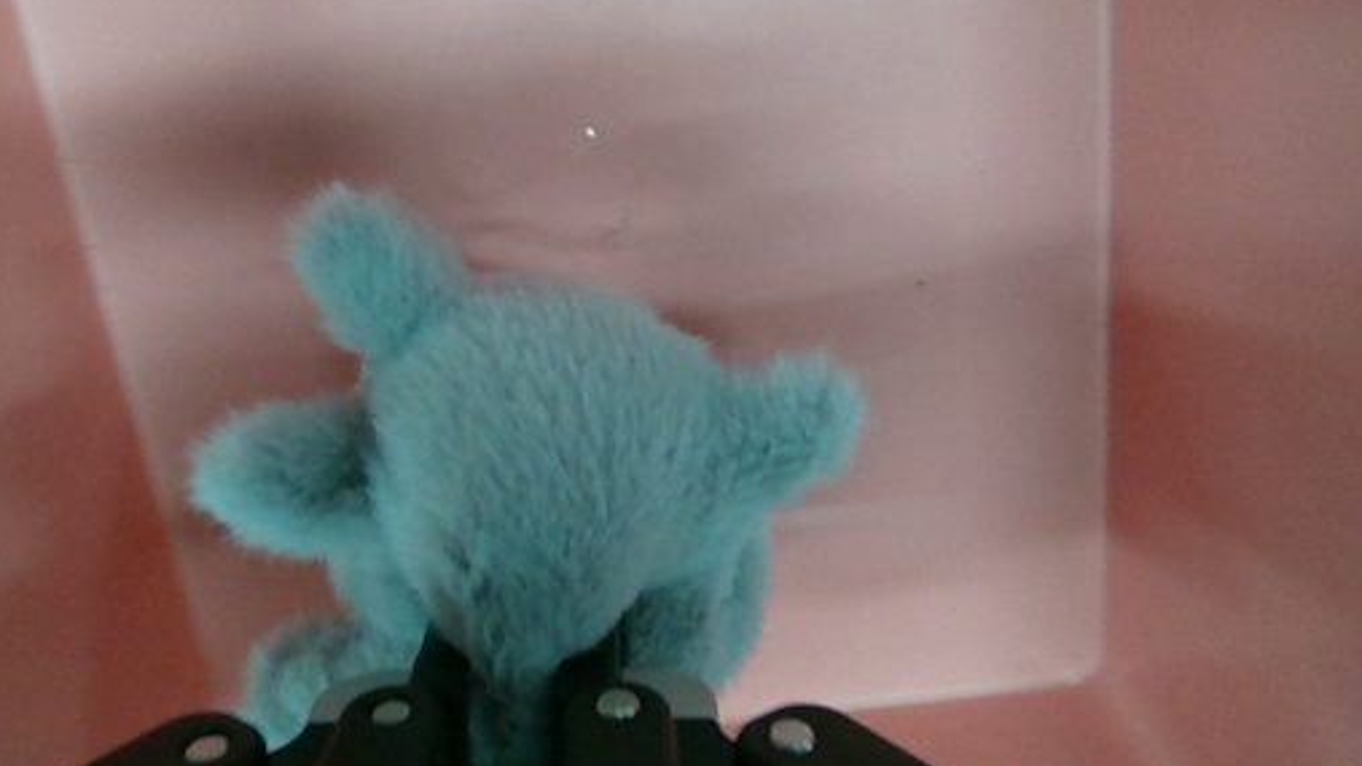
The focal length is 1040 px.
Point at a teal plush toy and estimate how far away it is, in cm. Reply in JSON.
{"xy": [541, 471], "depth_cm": 13.6}
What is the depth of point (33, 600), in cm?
20.1
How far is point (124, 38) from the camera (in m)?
0.210
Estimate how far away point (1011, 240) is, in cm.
22.0
